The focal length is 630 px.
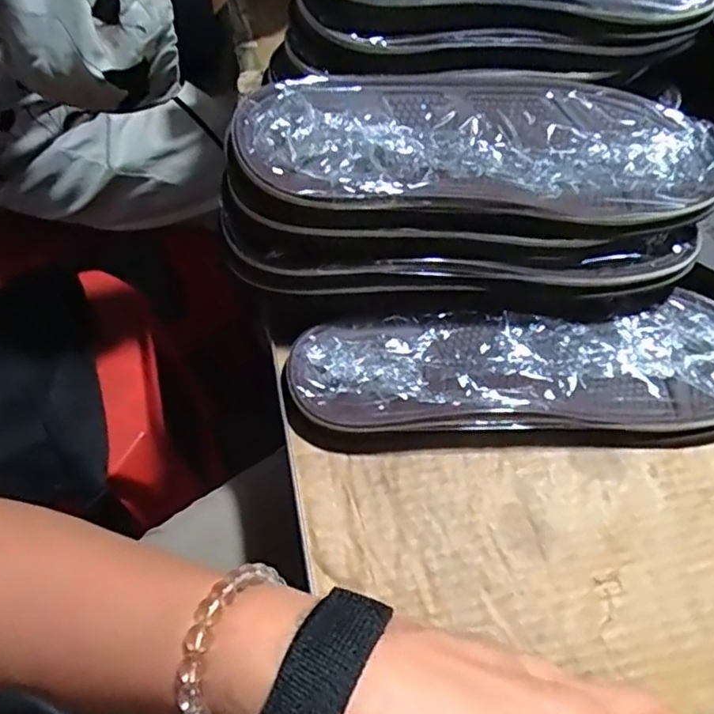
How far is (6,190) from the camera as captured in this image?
0.69 metres

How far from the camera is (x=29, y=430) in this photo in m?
0.62

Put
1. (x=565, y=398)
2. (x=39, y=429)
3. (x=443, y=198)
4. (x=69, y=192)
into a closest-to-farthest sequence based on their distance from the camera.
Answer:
(x=443, y=198)
(x=565, y=398)
(x=39, y=429)
(x=69, y=192)

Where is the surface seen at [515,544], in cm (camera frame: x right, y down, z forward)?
(8.0, 9.5, 32.7)

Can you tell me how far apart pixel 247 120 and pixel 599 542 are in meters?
0.28

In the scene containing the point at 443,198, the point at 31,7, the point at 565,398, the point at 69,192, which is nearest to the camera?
the point at 443,198

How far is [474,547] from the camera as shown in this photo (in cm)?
32.5

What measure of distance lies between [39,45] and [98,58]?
1.52 inches

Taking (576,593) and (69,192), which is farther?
(69,192)

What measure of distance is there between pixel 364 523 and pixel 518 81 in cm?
26.7

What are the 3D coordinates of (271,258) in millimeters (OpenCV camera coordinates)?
(-45, -52, 332)

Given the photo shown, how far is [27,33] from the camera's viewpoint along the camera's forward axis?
0.40m

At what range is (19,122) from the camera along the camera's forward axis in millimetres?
645

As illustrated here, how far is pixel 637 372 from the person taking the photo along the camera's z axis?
0.36 meters

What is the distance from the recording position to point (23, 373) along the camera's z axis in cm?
64.0

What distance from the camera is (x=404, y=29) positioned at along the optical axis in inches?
13.20

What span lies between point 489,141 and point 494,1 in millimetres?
76

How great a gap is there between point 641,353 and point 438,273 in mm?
126

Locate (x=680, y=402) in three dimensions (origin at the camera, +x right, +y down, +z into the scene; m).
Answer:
(0.176, 0.024, 0.349)

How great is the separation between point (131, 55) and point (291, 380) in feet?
0.81

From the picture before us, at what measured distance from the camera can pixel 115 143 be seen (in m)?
0.67

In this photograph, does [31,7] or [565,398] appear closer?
[565,398]

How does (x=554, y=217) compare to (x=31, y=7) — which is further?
(x=31, y=7)
